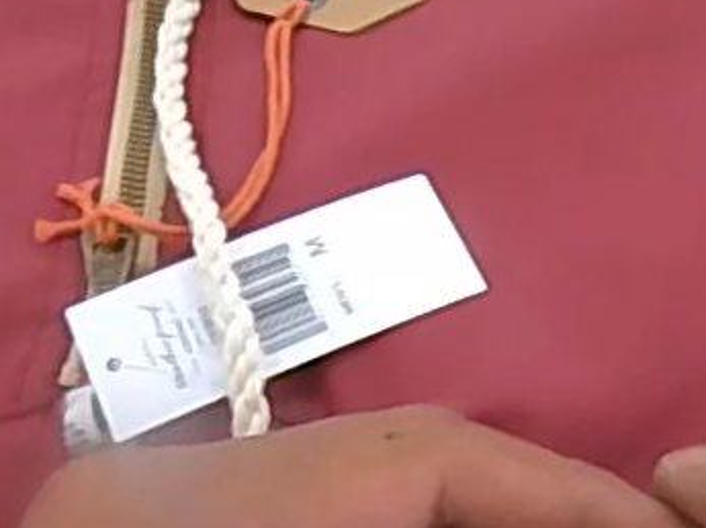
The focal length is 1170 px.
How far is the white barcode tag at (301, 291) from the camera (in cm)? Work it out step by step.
Opposite edges: (86, 390), (462, 235)
True size ~ 8.5 cm
Size in the image = sqrt((462 - 86)**2 + (390 - 235)**2) = 407 px
Depth = focal length * true size / size in the image = 1170 * 8.5 / 407 = 24.4 cm
